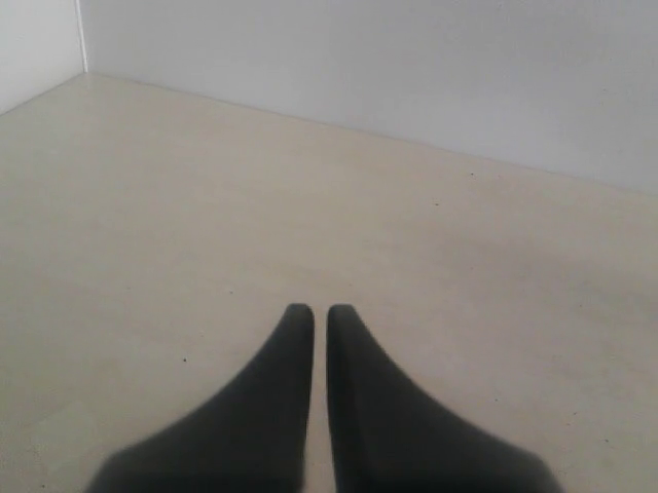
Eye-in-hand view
How far from the white wall at pixel (x=411, y=73) is the spot at (x=165, y=303)?
15.3 inches
Depth estimate for the white wall at pixel (x=411, y=73), please.
23.4 inches
How far off is the spot at (x=297, y=184) from the spot at (x=241, y=229)?
4.1 inches
